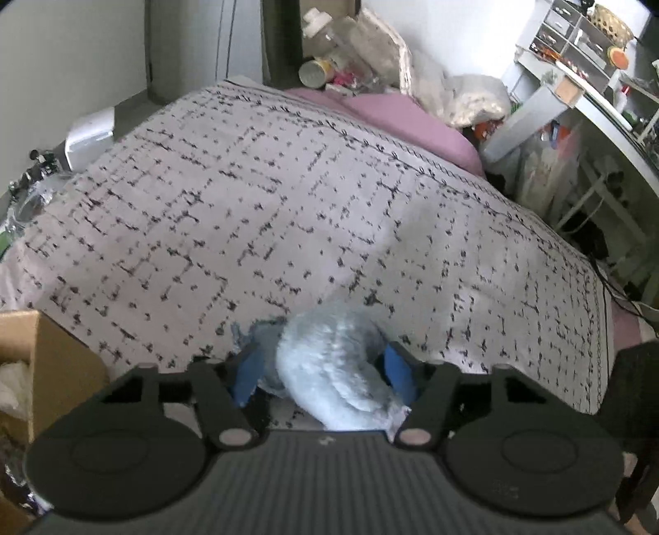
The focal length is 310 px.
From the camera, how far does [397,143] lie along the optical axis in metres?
0.398

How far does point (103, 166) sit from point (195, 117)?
0.472 feet

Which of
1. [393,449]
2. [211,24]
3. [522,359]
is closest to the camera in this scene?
[393,449]

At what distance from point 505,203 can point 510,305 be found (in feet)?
0.561

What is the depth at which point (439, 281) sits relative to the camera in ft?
0.958

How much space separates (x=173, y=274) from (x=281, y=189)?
144 millimetres

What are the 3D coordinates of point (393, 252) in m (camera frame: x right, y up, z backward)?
(0.069, 0.022, -0.306)

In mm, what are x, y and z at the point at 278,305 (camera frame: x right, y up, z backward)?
(-39, -26, -252)

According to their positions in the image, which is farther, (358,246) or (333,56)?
(333,56)

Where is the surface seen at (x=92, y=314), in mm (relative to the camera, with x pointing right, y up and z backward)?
(-202, -34, -207)

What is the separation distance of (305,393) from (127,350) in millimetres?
149

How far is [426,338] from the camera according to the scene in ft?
0.842

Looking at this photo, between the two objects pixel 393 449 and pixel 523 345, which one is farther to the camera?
pixel 523 345

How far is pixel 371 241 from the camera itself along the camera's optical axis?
0.306 metres

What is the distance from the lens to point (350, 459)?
5.3 centimetres

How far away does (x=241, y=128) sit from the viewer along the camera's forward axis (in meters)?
0.354

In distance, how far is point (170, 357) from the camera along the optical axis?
208 mm

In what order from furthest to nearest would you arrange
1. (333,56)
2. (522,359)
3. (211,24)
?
1. (211,24)
2. (333,56)
3. (522,359)

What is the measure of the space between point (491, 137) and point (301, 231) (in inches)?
19.20

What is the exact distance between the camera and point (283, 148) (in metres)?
0.347

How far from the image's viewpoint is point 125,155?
0.294 m

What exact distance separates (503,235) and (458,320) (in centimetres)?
16.3

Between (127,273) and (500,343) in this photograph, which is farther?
(500,343)
